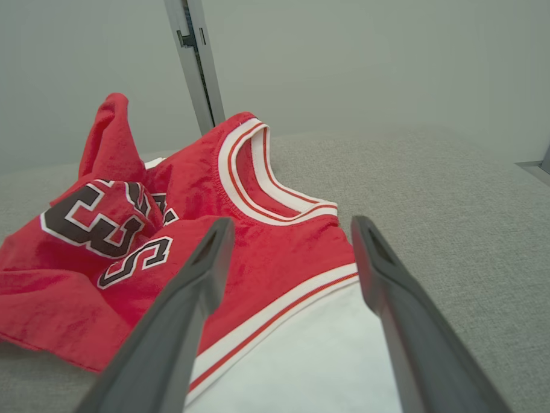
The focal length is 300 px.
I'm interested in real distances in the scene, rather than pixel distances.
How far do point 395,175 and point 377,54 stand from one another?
0.518 m

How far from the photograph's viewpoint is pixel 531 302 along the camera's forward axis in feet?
0.650

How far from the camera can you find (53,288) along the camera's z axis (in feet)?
0.624

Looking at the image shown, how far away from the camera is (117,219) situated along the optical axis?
23.5cm

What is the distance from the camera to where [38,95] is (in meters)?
0.729

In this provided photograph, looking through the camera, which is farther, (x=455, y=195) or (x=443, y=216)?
(x=455, y=195)

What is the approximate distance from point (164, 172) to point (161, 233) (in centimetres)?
7.2

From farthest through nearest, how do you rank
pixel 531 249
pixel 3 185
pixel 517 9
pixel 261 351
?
pixel 517 9
pixel 3 185
pixel 531 249
pixel 261 351

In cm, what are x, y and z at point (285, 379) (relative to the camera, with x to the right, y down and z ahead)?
(0.7, 10.4, 17.8)

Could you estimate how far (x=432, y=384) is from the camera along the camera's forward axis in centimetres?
5.6

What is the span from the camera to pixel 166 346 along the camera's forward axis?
62 mm

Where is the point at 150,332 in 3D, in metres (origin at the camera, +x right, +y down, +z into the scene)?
(-0.027, 0.027, 0.064)

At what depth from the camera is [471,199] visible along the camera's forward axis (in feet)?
0.959

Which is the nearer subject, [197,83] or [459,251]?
[459,251]

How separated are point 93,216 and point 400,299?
0.738ft

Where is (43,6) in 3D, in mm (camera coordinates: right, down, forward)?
(-504, -436, 623)

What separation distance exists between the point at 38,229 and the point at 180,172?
0.384ft

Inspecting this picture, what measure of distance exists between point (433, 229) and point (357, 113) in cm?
61.2

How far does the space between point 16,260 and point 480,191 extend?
40.6 cm

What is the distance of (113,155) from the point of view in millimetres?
253

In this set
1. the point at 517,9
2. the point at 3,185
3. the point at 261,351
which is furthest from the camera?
the point at 517,9

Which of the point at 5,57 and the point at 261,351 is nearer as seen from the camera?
the point at 261,351

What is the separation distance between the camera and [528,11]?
0.658 metres
